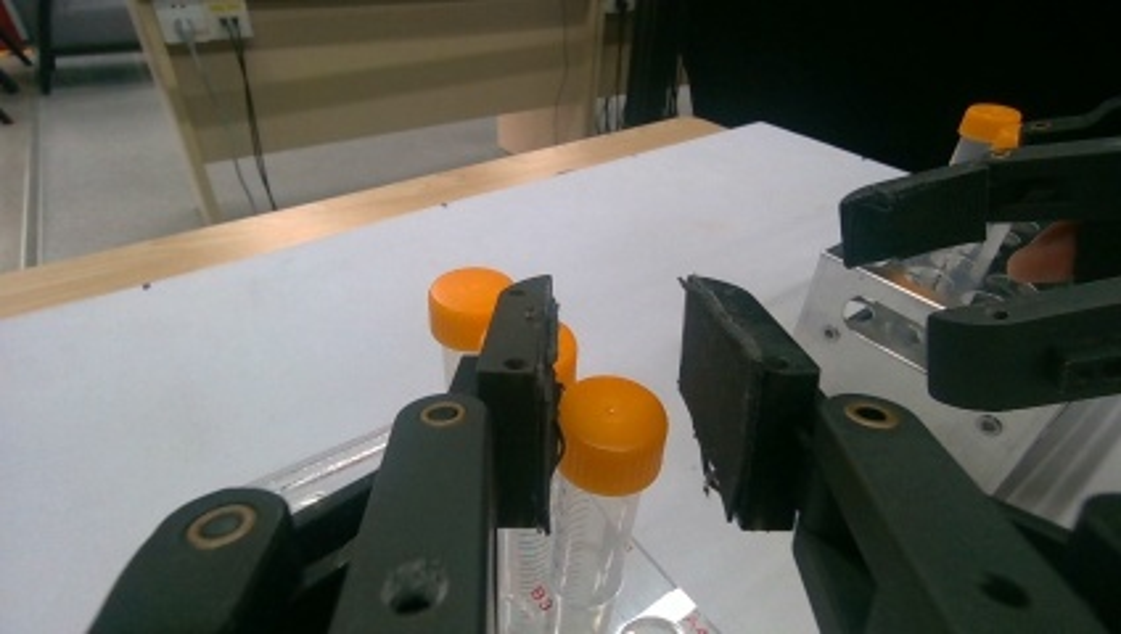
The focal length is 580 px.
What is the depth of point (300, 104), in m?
1.426
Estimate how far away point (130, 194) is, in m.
2.037
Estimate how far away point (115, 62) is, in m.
3.552
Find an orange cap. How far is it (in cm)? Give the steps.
Pixel: (612, 413)
Edge pixels: (613, 379), (613, 495)
Size in pixels = 495 - 379 = 116 px
Physical size ≈ 2.0 cm
Depth = focal length · physical size / size in pixels = 580 · 2.0 / 116 = 10.0 cm
